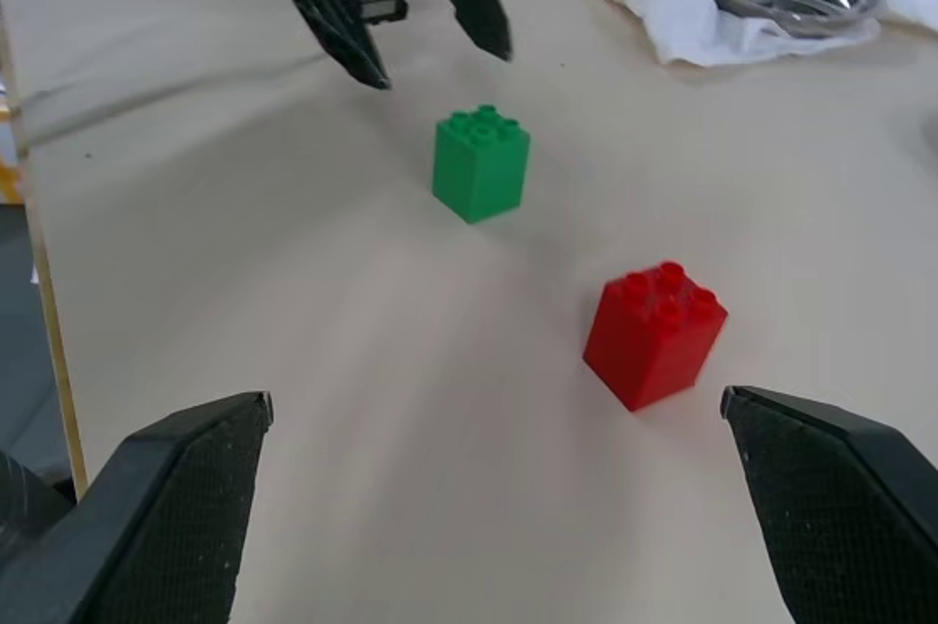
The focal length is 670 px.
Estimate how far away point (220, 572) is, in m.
0.080
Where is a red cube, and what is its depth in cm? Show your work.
Pixel: (656, 326)
Opposite edges: (619, 398), (682, 268)
Apparent span = √((682 − 619)² + (398 − 268)²) = 144 px
Real span ≈ 5.0 cm
Depth = focal length × real span / apparent span = 670 × 5.0 / 144 = 23.3 cm
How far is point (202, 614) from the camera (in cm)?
7.4
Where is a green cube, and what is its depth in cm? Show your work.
Pixel: (482, 148)
Opposite edges: (477, 221), (485, 105)
Apparent span = √((485 − 477)² + (221 − 105)²) = 116 px
Real span ≈ 5.2 cm
Depth = focal length × real span / apparent span = 670 × 5.2 / 116 = 30.0 cm
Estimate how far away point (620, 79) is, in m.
0.440
